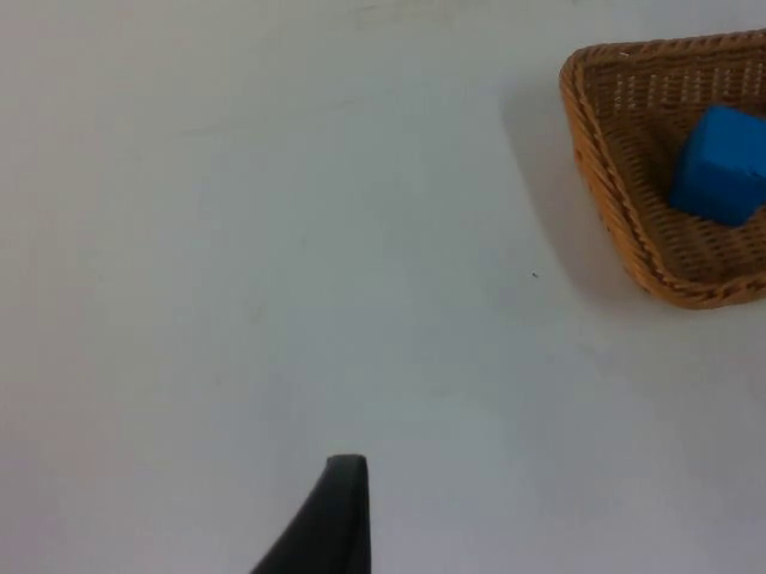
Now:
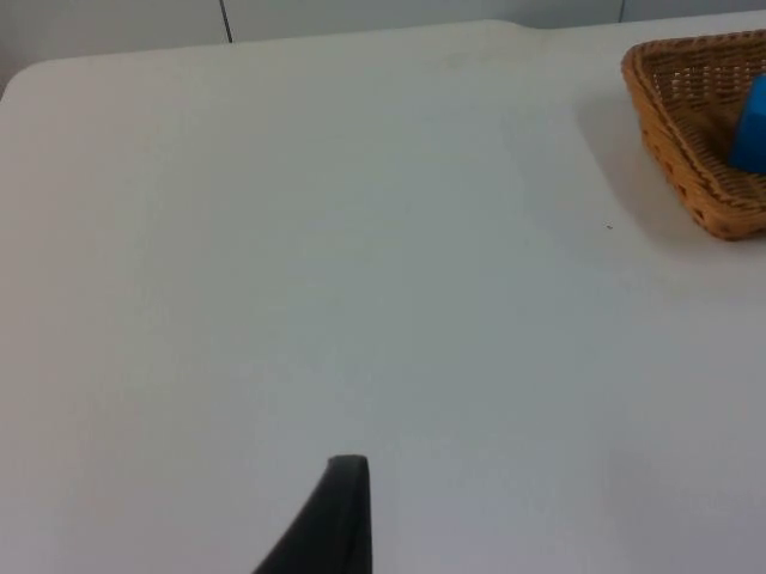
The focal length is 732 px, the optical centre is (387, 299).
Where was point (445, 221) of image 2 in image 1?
[351, 265]
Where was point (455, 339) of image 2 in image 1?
[362, 434]
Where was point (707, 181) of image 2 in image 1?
[650, 254]
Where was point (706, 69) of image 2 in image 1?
[653, 78]
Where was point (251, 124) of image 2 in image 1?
[108, 110]
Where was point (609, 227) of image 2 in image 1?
[535, 278]
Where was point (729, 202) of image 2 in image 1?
[672, 285]
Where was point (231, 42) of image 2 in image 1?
out of view
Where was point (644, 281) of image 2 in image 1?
[571, 353]
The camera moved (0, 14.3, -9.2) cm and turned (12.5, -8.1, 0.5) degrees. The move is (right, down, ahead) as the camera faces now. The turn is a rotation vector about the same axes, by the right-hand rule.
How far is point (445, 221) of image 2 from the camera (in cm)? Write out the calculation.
In image 1: (351, 265)
Lens distortion: small
With the camera's turn undone = (351, 265) rotated by (-12.5, 8.1, -0.5) degrees = (456, 426)
Disparity in y = 426 - 221 = 205 px
Pixels from centre = 426 - 299 = 127 px
Depth = (focal length · move down - pixels from centre · move ahead) / disparity = (732 · 14.3 - 127 · (-9.2)) / 205 = (10467.6 - (-1168.4)) / 205 = 11636 / 205 = 56.8 cm
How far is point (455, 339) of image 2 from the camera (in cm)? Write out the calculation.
In image 1: (362, 434)
Lens distortion: small
With the camera's turn undone = (362, 434) rotated by (-12.5, 8.1, -0.5) degrees = (470, 610)
Disparity in y = 610 - 339 = 271 px
Pixels from centre = 610 - 299 = 311 px
Depth = (focal length · move down - pixels from centre · move ahead) / disparity = (732 · 14.3 - 311 · (-9.2)) / 271 = (10467.6 - (-2861.2)) / 271 = 13328.8 / 271 = 49.2 cm
